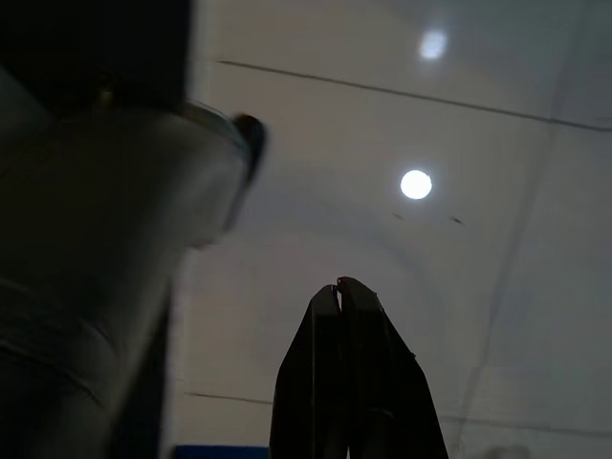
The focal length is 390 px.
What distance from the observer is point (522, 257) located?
63.9 centimetres

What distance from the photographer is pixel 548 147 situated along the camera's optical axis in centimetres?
60.2

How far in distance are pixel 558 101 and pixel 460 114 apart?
15.5cm

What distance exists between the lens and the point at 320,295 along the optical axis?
9.8 cm

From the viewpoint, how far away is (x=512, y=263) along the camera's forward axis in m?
0.640

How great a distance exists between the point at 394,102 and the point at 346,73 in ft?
0.271

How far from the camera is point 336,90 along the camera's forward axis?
0.556m

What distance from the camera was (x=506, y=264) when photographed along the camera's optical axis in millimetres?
640

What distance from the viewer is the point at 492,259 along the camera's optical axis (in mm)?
636

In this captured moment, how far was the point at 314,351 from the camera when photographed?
8.0 cm

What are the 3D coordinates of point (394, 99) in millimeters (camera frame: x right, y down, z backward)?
(129, -180, -567)

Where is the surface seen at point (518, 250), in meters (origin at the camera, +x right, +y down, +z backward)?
(0.350, 0.045, -0.635)

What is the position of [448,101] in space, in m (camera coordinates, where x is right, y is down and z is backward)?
(0.213, -0.181, -0.579)

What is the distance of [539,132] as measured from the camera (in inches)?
23.49

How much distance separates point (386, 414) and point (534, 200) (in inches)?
25.76
